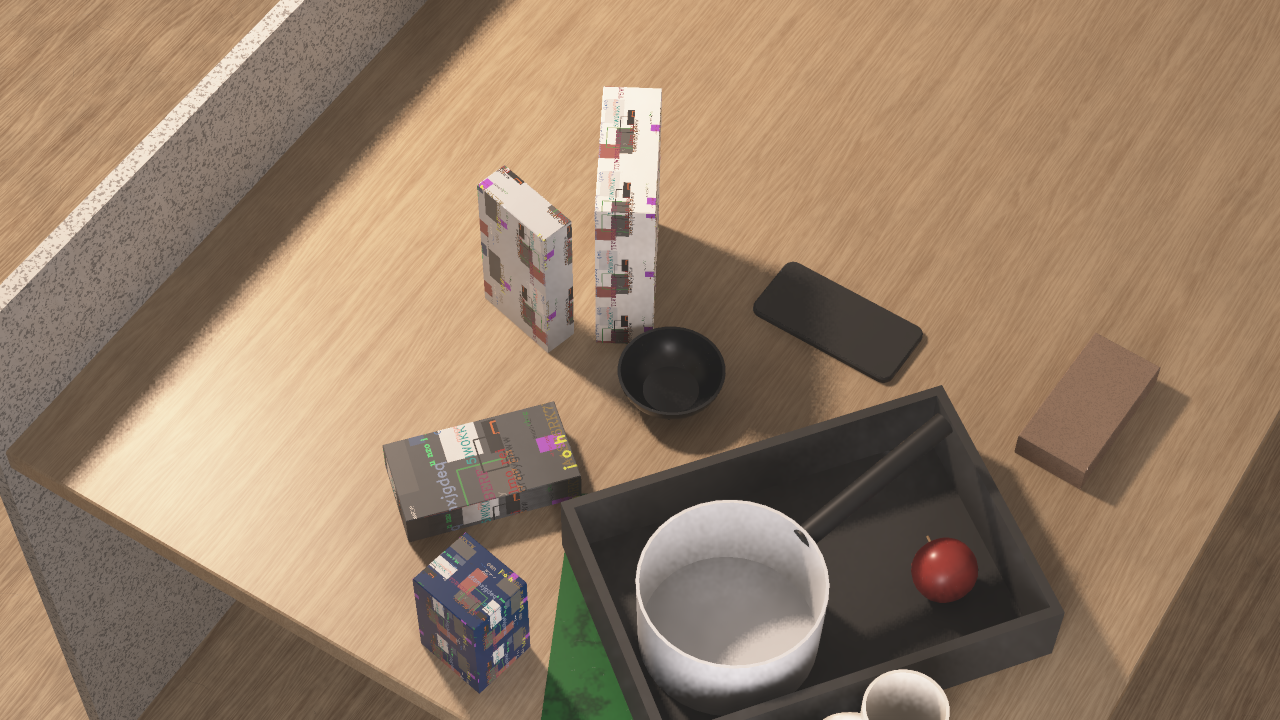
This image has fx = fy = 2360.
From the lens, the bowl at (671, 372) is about two hundred thirty-one centimetres away.
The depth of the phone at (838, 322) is two hundred thirty-five centimetres.
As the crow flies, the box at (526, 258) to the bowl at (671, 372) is nineteen centimetres.
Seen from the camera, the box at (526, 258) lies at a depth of two hundred twenty-four centimetres.
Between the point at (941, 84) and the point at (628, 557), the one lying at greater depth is the point at (941, 84).
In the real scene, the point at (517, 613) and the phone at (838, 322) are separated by forty-nine centimetres, point to point.
